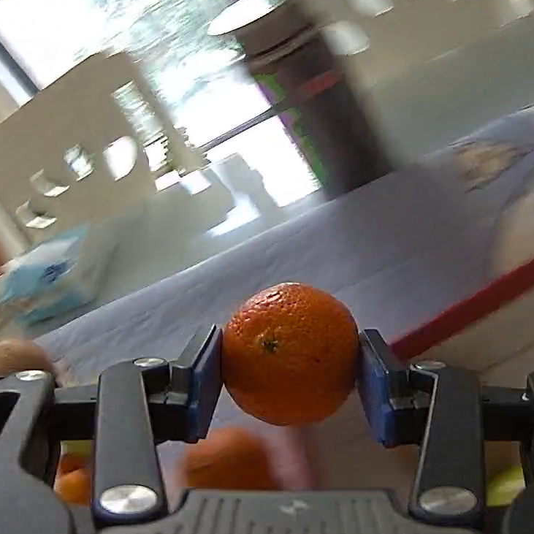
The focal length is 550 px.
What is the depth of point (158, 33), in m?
1.925
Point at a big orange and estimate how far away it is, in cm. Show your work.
Pixel: (291, 342)
Endpoints: (290, 283), (290, 425)
Span in the image = 425 - 283 = 142 px
Actual span ≈ 3.3 cm
Depth = focal length × actual span / span in the image = 550 × 3.3 / 142 = 12.8 cm
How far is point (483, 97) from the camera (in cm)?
48.9
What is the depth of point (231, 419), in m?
0.350
